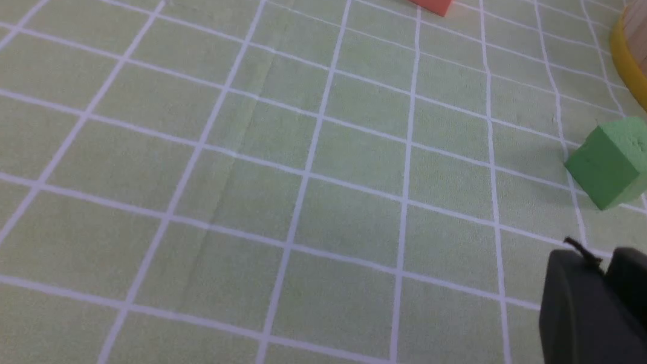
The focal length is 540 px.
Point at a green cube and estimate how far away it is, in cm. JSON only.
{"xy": [621, 159], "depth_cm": 28.3}
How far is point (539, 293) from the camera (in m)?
0.25
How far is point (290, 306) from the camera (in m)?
0.21
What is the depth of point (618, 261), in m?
0.11
